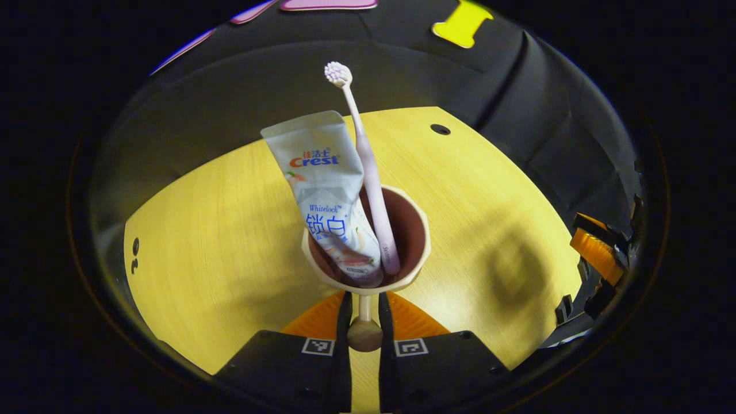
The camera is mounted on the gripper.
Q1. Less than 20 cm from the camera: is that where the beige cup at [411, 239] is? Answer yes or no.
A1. yes

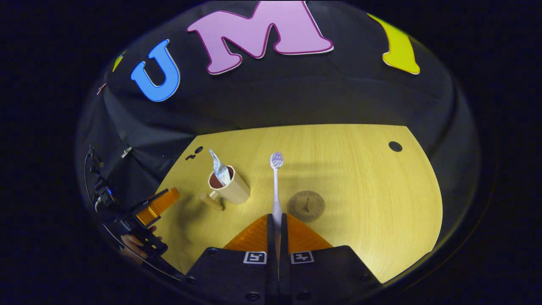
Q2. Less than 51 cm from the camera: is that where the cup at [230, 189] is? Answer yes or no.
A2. yes

